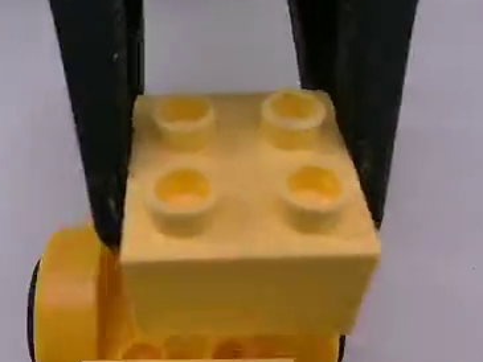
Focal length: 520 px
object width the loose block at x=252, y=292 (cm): 3.2
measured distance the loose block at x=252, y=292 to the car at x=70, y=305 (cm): 3.6
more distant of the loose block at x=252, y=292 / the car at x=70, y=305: car
